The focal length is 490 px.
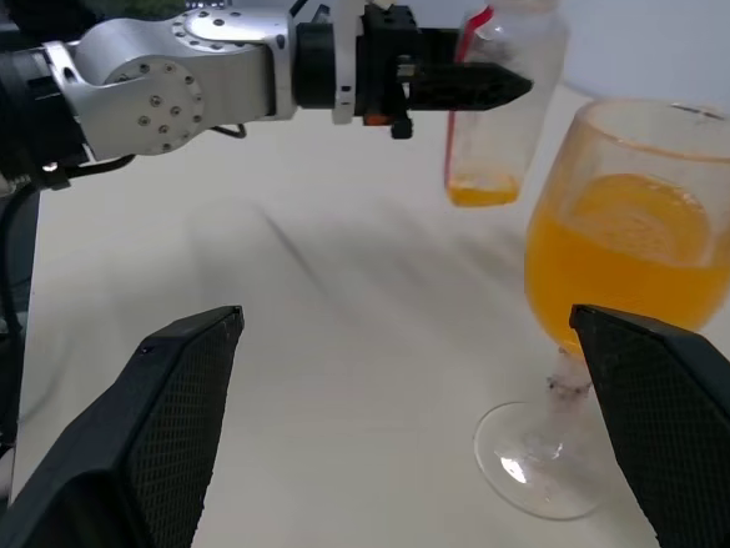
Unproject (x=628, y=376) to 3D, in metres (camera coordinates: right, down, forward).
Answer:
(0.045, 0.018, 0.085)

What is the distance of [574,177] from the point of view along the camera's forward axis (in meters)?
0.165

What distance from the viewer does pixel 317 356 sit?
304 mm

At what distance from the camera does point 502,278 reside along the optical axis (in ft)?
1.237

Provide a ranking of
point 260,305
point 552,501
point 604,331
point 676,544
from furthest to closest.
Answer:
point 260,305
point 552,501
point 604,331
point 676,544

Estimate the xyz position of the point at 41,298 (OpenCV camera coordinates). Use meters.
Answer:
(-0.226, 0.017, 0.337)

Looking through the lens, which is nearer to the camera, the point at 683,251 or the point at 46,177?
the point at 683,251

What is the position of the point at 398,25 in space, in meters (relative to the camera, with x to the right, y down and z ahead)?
(0.019, -0.139, 0.274)

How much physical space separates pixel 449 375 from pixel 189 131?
210 millimetres

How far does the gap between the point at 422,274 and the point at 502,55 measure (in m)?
0.162

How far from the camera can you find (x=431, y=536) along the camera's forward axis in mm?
220

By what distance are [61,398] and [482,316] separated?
0.265m

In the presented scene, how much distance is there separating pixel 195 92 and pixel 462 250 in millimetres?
236

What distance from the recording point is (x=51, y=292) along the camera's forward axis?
0.343 metres

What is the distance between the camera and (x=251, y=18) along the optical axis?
0.279 metres

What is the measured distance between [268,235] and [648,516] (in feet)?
1.200

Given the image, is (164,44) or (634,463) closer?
(634,463)

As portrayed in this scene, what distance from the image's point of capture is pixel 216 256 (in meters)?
0.387

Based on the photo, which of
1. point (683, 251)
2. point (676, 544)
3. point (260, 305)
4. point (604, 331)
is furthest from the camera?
point (260, 305)

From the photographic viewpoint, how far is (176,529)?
0.068 meters

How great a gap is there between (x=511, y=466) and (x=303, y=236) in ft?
0.800

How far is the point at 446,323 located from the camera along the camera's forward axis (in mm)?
335
